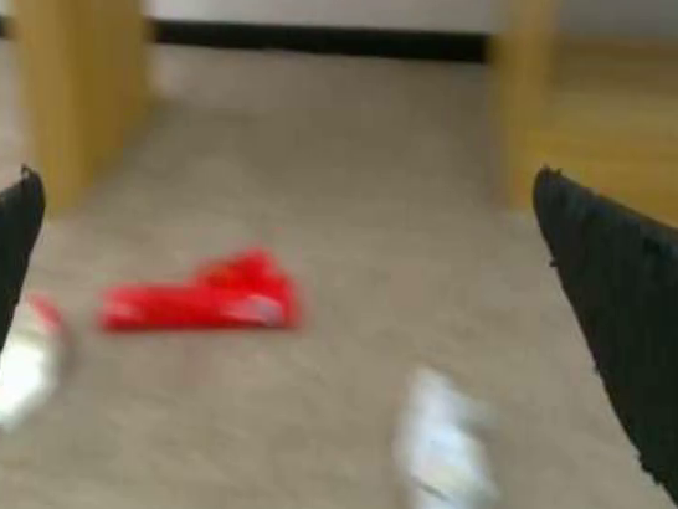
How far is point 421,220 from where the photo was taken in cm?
86.1

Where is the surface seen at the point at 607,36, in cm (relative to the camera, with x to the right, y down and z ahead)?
(52.3, -32.5, 124.8)

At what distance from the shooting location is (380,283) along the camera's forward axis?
754mm

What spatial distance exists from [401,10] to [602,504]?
2.963 feet

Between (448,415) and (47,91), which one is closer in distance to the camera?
(448,415)

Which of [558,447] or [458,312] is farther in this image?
[458,312]

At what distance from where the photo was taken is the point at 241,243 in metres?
0.801

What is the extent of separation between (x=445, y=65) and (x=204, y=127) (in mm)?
531

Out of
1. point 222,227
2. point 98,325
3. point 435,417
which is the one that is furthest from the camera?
point 222,227

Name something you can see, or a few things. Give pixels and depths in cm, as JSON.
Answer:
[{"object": "blue-white wrapper", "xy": [448, 478], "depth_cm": 51.2}]

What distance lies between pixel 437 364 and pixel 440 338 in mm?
34

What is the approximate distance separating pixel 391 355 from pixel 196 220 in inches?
13.08

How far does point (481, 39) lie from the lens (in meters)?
1.270

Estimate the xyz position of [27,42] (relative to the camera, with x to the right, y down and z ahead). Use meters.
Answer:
(-0.410, -0.209, 0.724)

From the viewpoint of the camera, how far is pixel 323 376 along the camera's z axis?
64.3cm

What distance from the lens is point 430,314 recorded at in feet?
2.357

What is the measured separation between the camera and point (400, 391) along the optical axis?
63.3 centimetres

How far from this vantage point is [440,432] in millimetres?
542
